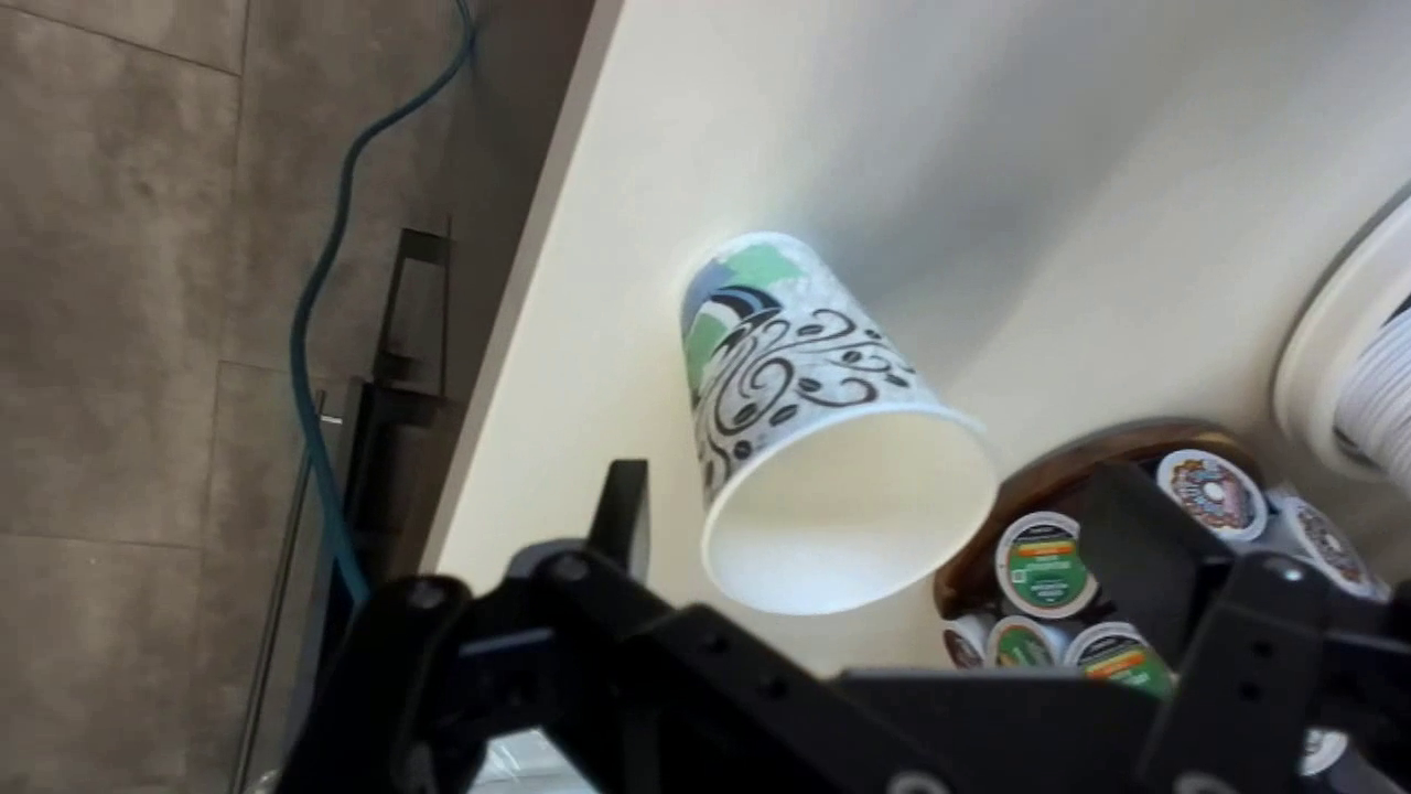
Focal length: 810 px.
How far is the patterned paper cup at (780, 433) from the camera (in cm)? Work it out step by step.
Actual size ≈ 11.1 cm
Edges: (683, 332), (918, 578)
Size in pixels = √((918 - 683)² + (578 - 332)²) = 340 px
Depth = focal length × actual size / size in pixels = 810 × 11.1 / 340 = 26.4 cm
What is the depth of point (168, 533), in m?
1.553
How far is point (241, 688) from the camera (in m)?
1.920
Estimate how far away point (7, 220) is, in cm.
110.3
